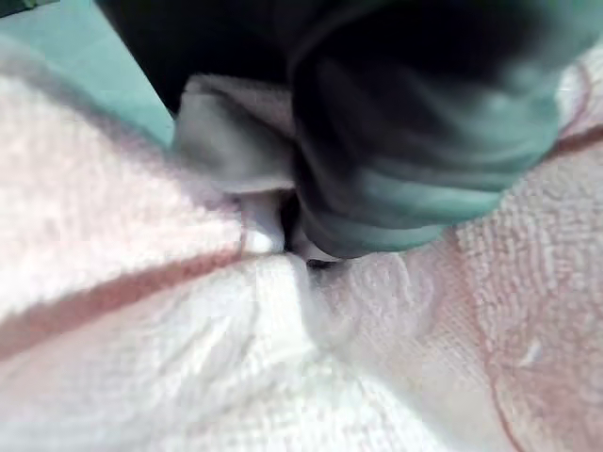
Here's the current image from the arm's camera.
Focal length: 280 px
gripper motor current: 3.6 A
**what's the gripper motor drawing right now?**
3.6 A

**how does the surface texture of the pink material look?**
nubby, like terry cloth

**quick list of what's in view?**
pink and whitish cloth, dark gripper parts, a pale teal surface

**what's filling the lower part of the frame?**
Pale pink and whitish fabric, bunched up in folds.

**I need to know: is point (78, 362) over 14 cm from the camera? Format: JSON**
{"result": false}

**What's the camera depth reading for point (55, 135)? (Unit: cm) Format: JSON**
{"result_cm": 7.4}

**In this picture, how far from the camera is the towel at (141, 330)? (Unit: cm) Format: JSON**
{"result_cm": 8.1}

